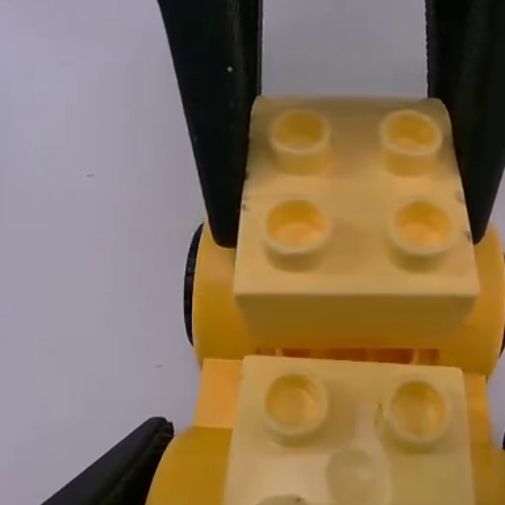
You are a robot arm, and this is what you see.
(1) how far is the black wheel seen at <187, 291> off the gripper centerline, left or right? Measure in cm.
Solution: Left by 3 cm.
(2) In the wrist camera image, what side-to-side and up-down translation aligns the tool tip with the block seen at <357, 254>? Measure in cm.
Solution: Right by 0 cm, up by 4 cm.
